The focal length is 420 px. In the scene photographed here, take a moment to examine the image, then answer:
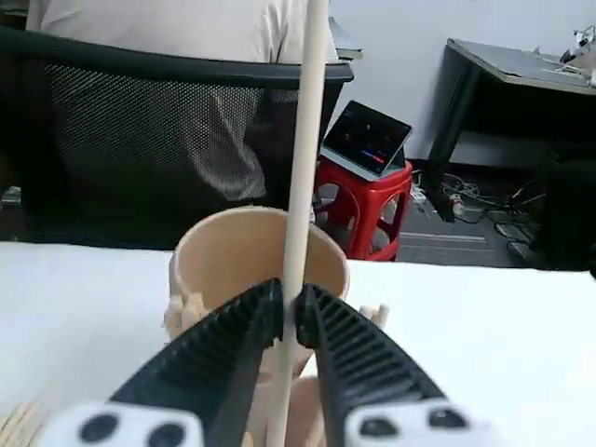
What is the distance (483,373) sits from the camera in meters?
0.369

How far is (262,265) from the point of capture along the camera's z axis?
230 millimetres

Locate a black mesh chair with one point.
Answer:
(141, 140)

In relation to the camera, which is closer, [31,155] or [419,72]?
[31,155]

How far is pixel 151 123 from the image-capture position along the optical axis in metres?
0.550

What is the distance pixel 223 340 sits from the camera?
0.336 ft

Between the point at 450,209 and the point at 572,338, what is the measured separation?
154.3 cm

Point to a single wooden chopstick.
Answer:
(306,158)

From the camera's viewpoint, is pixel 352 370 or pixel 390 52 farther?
pixel 390 52

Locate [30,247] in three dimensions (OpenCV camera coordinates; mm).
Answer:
(-256, 28, 414)

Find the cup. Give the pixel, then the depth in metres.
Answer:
(250, 264), 0.227 metres

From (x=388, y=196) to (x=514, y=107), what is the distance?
1042mm

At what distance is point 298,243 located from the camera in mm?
133

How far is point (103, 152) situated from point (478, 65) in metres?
1.661

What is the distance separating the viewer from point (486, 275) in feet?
1.553

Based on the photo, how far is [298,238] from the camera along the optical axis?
0.435ft

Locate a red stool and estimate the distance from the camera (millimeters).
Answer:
(358, 201), 1312 millimeters

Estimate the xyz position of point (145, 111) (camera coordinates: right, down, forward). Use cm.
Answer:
(-18.6, -13.5, 53.5)

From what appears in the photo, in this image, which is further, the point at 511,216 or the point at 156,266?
the point at 511,216

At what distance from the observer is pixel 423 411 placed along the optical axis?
7.9 centimetres

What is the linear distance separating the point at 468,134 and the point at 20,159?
191.1cm
